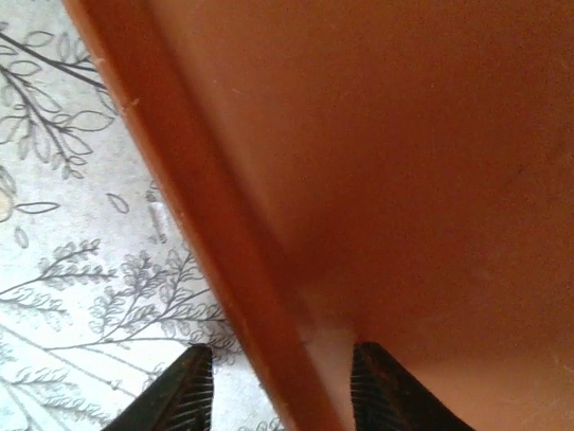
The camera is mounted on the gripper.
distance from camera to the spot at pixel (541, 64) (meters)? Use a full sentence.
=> The depth of the spot at pixel (541, 64) is 0.081 m.
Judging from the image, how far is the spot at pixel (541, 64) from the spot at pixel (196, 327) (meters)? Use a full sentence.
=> The spot at pixel (196, 327) lies at a distance from the spot at pixel (541, 64) of about 0.091 m.
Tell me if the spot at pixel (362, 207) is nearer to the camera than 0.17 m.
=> Yes.
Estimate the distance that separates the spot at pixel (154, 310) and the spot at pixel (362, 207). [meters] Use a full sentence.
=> A string stretched from the spot at pixel (154, 310) to the spot at pixel (362, 207) would measure 0.053 m.
